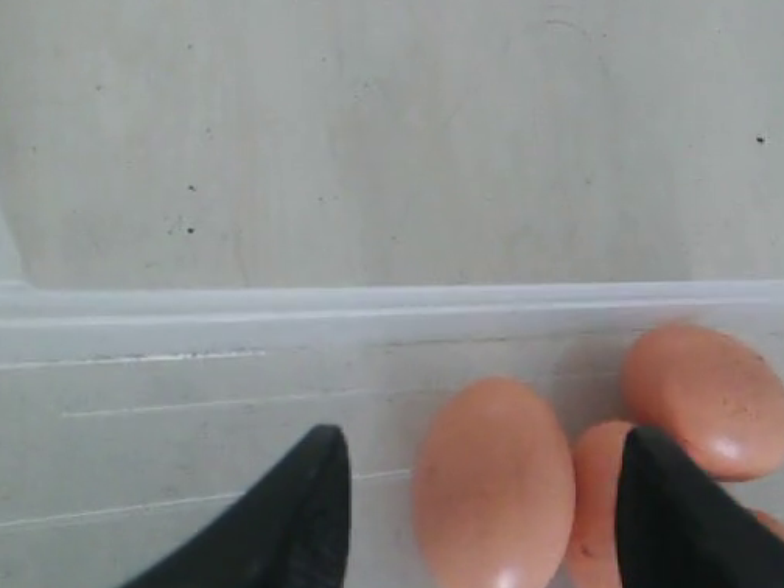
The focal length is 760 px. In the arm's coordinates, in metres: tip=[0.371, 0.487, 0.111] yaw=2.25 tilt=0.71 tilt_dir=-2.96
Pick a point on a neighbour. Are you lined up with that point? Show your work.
Neighbour: at (707, 399)
Going straight down, the gripper lands at: (337, 472)
Offset right in the picture ≈ 0.092 m
Offset up in the picture ≈ 0.021 m
Picture right, in the arm's axes = (cos(yaw), sin(yaw)) = (cos(2.25), sin(2.25)) = (-0.628, 0.778)
Picture up, in the arm's axes = (-sin(yaw), cos(yaw)) = (-0.778, -0.628)
Move = offset right × picture right + offset up × picture up = 0.092 × (-0.628, 0.778) + 0.021 × (-0.778, -0.628) = (-0.074, 0.058) m
Goal = tip + move = (0.371, 0.487) + (-0.074, 0.058) = (0.297, 0.545) m
Distance to move = √((-0.074)² + 0.058²) = 0.094 m
Lined up (within 0.02 m)? 0.094 ≥ 0.02, so no
